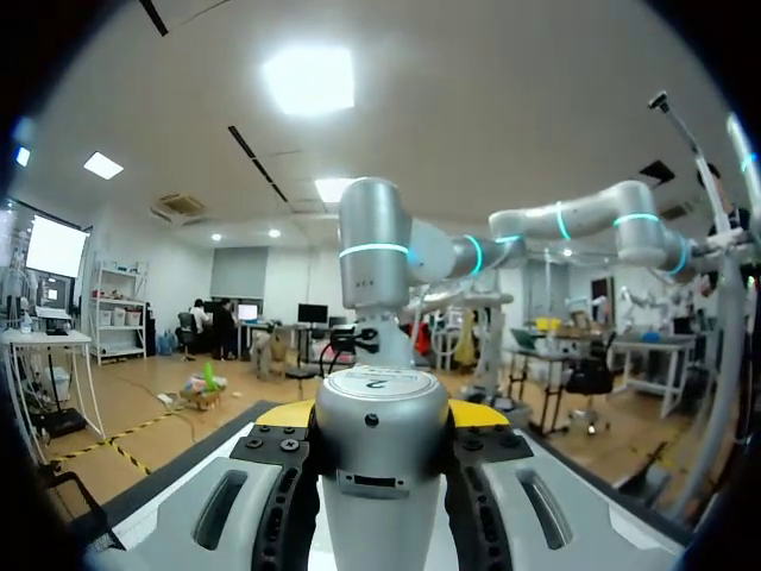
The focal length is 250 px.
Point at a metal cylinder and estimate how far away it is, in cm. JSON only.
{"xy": [373, 220], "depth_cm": 33.6}
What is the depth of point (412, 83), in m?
1.367
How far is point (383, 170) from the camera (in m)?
2.637
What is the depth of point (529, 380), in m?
3.266
